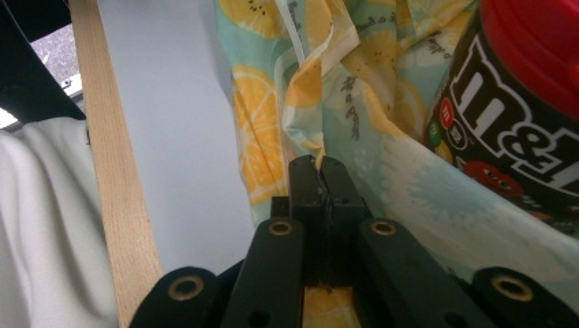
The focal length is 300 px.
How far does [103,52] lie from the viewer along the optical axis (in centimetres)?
17.6

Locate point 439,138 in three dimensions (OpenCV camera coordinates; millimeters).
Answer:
(46, -8, 90)

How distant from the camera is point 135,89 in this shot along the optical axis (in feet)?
0.53

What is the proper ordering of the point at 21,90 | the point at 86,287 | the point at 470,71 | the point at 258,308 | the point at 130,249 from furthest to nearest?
the point at 21,90, the point at 86,287, the point at 130,249, the point at 470,71, the point at 258,308

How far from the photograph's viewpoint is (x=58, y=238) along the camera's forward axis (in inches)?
6.82

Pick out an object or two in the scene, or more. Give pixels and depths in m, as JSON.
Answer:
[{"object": "white sleeve", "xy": [43, 226], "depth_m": 0.176}]

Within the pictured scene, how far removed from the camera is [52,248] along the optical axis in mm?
168

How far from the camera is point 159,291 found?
54 millimetres

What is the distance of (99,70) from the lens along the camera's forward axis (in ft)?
0.56

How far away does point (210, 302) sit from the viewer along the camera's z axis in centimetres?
5.2

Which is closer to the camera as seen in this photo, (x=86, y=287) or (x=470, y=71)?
(x=470, y=71)

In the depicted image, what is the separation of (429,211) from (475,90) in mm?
35

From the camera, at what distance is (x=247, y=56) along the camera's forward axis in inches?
4.66

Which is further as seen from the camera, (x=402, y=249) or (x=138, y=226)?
(x=138, y=226)

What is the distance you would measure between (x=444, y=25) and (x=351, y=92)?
65 mm

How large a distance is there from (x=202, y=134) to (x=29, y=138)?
184 mm

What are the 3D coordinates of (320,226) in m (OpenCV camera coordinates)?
(0.008, 0.016, 0.076)

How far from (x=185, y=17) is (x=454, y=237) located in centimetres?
18.0
